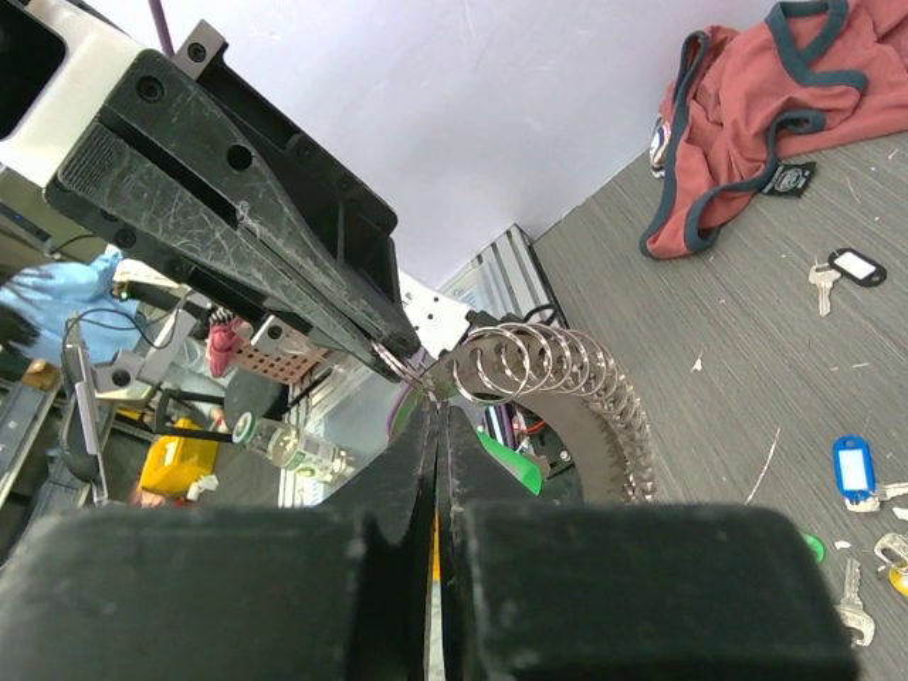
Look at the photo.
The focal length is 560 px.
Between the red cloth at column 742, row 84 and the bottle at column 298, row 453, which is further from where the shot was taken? Looks like the bottle.
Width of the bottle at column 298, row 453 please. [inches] My estimate is 2.3 in.
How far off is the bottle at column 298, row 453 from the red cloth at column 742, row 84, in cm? I get 71.6 cm.
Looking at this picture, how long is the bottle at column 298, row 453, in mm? About 176 mm, I think.
